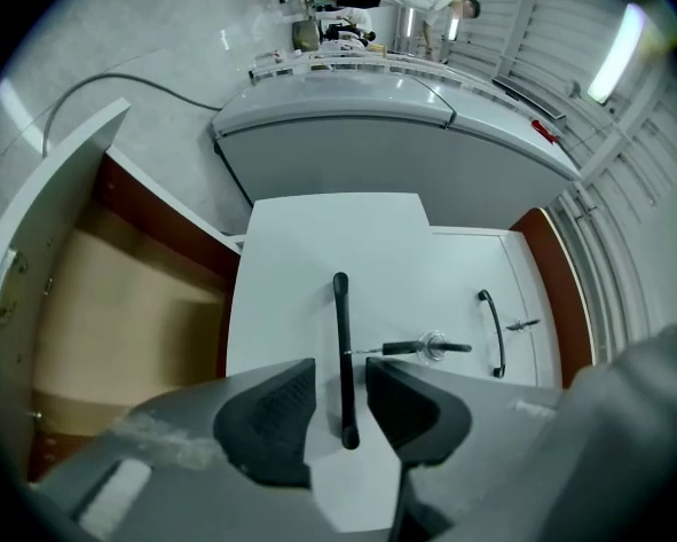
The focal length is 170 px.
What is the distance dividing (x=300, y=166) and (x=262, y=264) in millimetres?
458

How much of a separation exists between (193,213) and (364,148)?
450 mm

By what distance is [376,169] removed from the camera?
1.594 ft

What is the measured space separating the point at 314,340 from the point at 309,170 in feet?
1.703

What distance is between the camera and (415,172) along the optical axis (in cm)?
49.0

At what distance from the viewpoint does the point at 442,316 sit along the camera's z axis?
0.178 metres

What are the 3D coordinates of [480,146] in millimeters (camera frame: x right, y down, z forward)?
(429, -378, 365)

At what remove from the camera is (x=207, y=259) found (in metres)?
0.238

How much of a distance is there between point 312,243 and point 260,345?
0.299 feet

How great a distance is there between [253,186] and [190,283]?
0.428 metres

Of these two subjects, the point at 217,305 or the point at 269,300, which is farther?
the point at 217,305

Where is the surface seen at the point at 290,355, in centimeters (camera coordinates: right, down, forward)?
(-3.5, 6.2, 11.8)

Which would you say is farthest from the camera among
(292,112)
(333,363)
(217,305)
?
(292,112)

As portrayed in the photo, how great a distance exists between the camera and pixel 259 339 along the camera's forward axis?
0.120 meters

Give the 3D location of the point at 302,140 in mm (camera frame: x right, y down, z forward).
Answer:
(-95, -349, 393)

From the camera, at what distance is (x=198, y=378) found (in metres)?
0.201

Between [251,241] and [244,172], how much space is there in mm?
483

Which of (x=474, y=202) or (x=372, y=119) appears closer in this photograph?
(x=372, y=119)

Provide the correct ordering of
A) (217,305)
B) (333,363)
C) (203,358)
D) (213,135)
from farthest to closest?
(213,135) → (217,305) → (203,358) → (333,363)

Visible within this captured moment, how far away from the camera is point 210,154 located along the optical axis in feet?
1.208

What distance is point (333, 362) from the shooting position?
11.3cm

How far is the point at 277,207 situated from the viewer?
0.154 meters

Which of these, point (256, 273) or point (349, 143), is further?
point (349, 143)
